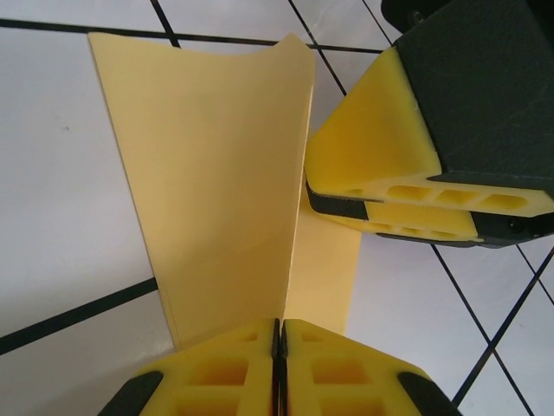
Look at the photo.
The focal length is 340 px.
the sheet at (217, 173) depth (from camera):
13.4 centimetres.
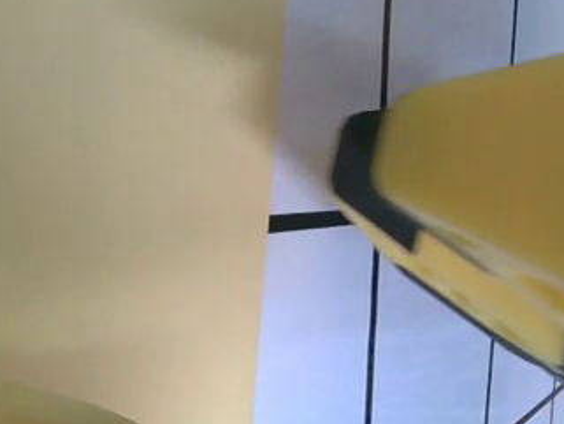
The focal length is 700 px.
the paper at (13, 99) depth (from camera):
9.9 centimetres.
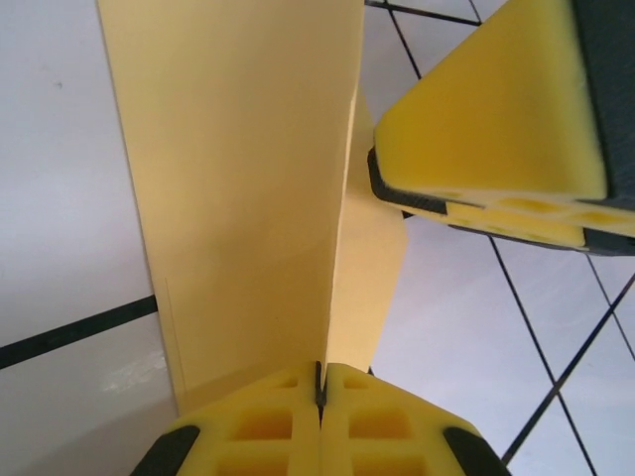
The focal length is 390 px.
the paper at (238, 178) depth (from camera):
11.3 centimetres.
